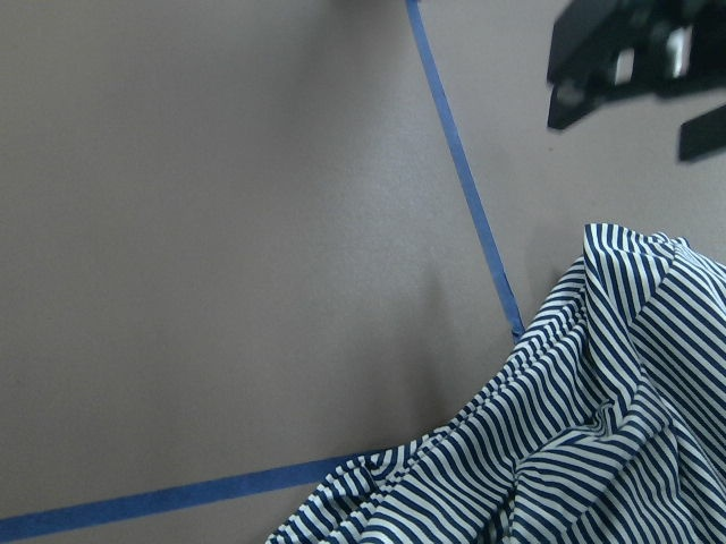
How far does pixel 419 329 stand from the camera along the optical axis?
1.000 feet

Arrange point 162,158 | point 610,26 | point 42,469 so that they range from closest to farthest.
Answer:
point 610,26 < point 42,469 < point 162,158

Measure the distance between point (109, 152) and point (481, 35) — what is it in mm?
295

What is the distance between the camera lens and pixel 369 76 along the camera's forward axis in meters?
0.381

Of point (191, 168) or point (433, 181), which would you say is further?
point (433, 181)

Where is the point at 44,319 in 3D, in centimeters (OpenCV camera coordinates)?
(-16.2, 2.2, 26.8)

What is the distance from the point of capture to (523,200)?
36.1cm

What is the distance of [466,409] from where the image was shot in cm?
27.4

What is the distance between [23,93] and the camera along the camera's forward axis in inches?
12.62

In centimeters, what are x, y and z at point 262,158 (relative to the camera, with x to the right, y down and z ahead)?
(-6.4, -7.4, 33.4)

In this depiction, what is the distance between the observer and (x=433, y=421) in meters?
0.283

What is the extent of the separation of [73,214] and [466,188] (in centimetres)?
24.1

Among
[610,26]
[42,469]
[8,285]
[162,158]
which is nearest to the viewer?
[610,26]

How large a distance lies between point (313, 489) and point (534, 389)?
124 mm

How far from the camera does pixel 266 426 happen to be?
0.265 meters

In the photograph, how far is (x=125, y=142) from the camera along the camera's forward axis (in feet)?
1.049

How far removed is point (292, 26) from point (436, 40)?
0.112 m

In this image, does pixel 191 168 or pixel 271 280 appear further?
pixel 191 168

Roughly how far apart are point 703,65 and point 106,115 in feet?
1.030

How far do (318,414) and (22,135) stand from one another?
0.778 feet

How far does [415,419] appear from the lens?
281 millimetres

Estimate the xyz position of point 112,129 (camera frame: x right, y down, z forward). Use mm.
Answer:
(-153, -89, 322)

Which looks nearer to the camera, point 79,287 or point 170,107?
point 79,287
